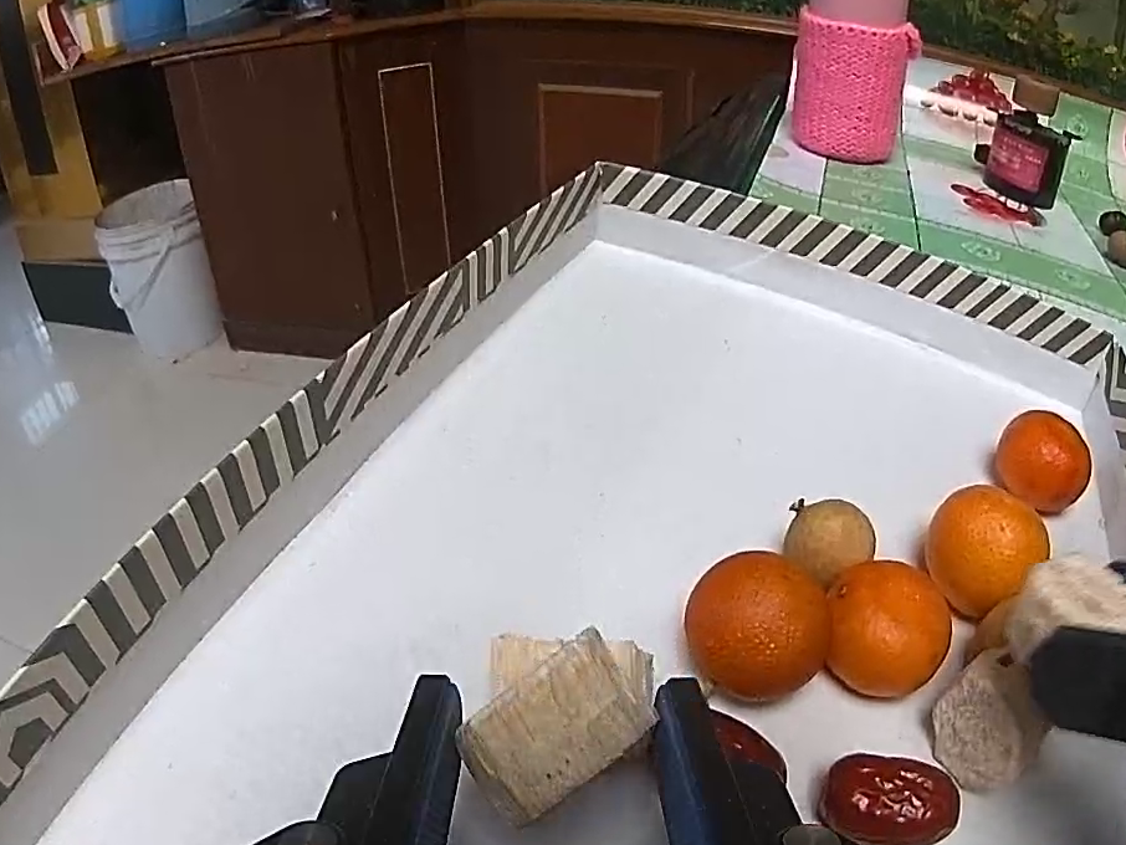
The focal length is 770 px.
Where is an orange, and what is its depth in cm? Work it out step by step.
Pixel: (759, 625)
Edge pixels: (756, 552), (756, 700)
Size in the image = 700 - 552 = 148 px
True size ≈ 3.0 cm
Distance from the camera = focal length · true size / size in the image = 770 · 3.0 / 148 = 15.6 cm
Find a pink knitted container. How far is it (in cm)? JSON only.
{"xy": [849, 70], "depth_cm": 40.8}
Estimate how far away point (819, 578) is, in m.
0.168
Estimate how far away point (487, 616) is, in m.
0.174
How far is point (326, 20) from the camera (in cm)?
115.6
